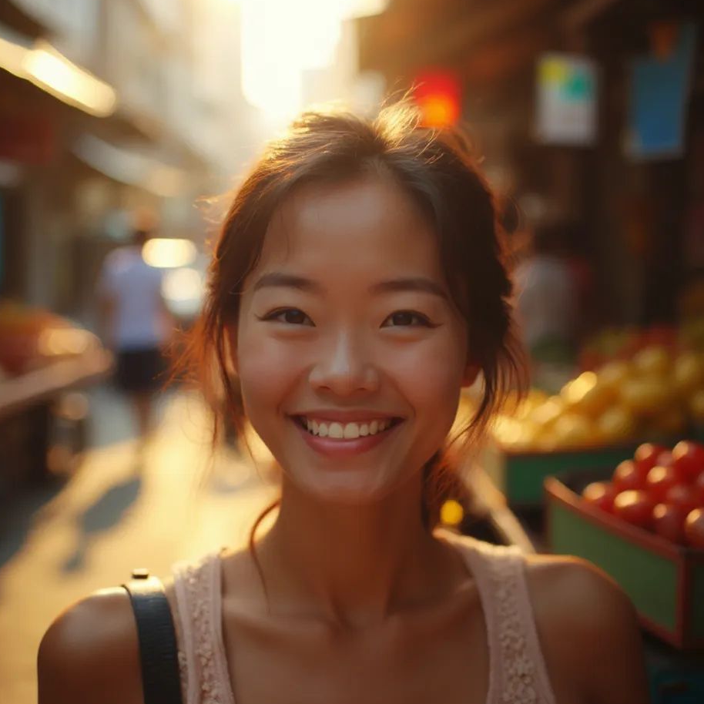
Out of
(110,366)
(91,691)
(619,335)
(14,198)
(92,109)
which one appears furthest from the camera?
(14,198)

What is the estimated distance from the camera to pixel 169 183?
90.4 ft

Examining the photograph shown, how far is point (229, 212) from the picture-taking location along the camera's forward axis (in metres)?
1.60

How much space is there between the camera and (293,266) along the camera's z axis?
57.4 inches

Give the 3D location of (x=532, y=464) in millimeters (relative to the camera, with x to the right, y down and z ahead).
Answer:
(613, 380, 3047)

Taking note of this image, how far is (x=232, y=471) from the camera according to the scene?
829 cm

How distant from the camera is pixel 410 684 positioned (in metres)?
1.52

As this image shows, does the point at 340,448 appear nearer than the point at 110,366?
Yes

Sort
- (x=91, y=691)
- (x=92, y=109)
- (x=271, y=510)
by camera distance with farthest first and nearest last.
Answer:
(x=92, y=109) → (x=271, y=510) → (x=91, y=691)

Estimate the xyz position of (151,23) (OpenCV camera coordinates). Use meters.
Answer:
(-5.66, -9.27, 25.09)

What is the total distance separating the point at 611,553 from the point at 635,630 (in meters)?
0.56

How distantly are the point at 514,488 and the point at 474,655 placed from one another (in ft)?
5.01

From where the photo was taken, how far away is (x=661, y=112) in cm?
439

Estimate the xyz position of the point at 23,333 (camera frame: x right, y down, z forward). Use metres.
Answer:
(-2.93, -0.17, 7.93)

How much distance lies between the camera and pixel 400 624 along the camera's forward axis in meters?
1.59

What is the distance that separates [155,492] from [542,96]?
4324 millimetres

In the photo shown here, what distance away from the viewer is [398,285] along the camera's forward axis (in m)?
1.44

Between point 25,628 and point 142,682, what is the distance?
3421mm

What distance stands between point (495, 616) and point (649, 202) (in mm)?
5402

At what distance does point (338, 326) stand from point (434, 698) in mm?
649

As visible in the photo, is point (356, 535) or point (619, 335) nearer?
point (356, 535)

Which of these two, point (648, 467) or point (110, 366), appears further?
point (110, 366)

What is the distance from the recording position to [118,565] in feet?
17.9
